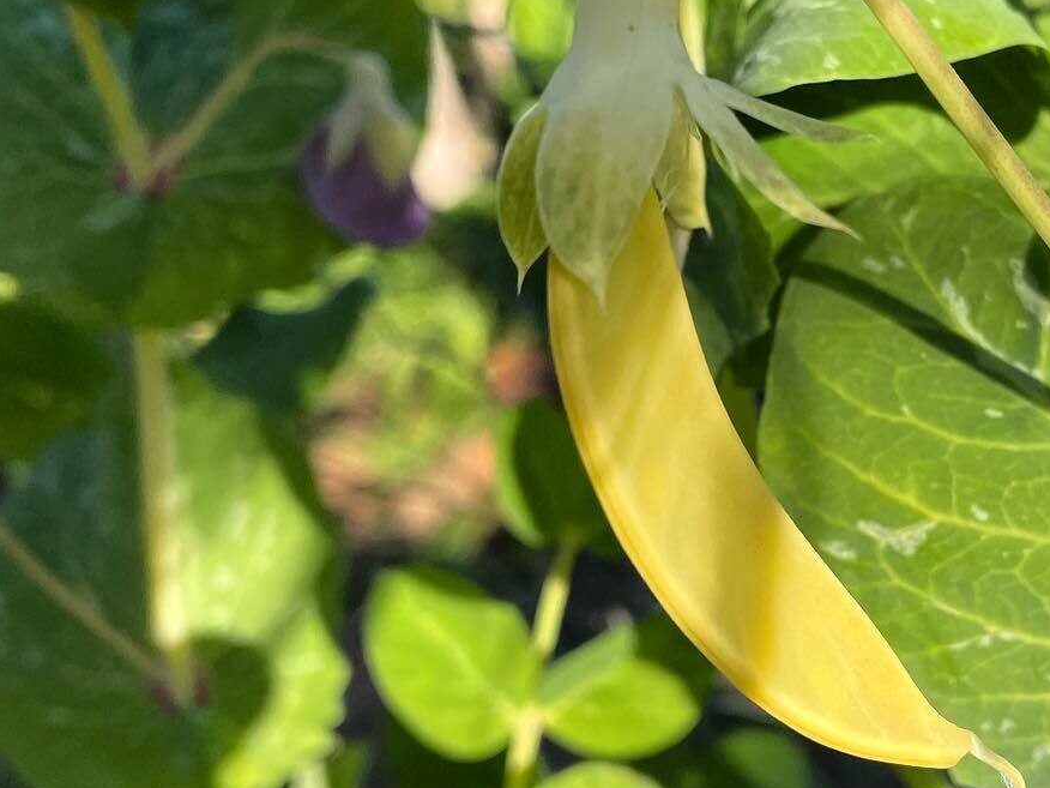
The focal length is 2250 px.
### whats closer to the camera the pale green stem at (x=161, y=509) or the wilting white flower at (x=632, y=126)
wilting white flower

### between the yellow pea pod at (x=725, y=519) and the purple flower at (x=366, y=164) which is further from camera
purple flower

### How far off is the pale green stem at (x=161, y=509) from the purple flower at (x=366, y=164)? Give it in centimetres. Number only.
6.6

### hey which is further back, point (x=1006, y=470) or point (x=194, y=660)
point (x=194, y=660)

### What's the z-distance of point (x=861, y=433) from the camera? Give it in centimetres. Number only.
21.7

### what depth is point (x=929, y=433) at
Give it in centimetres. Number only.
21.8

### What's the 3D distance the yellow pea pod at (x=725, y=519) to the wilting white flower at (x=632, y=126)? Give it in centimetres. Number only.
3.4

